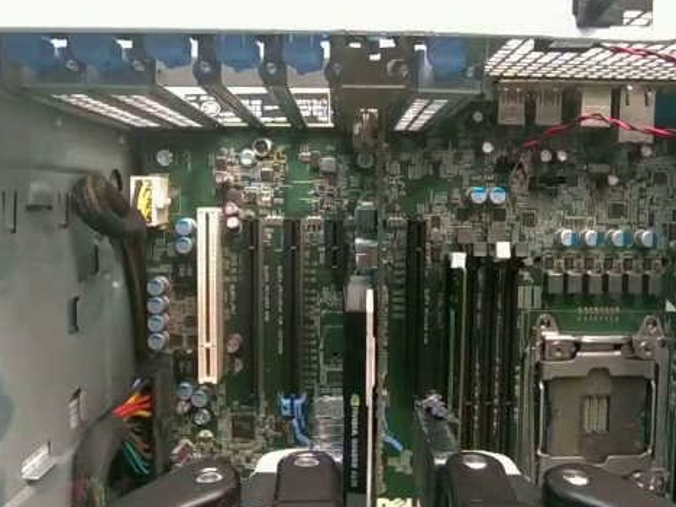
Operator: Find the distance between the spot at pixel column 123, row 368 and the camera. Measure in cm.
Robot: It's about 28.1 cm away.
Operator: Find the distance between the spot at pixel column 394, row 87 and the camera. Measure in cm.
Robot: It's about 17.1 cm away.
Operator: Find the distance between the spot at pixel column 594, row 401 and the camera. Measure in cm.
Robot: It's about 29.1 cm away.
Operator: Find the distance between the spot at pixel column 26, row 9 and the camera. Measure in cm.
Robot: It's about 13.3 cm away.
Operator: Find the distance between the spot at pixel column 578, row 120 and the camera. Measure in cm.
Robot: It's about 24.1 cm away.
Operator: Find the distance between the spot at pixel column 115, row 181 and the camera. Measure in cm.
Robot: It's about 27.4 cm away.
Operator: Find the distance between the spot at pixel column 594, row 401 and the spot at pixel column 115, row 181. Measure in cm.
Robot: Close to 26.4 cm.
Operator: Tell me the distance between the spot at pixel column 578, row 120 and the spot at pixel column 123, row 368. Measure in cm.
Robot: I get 24.0 cm.
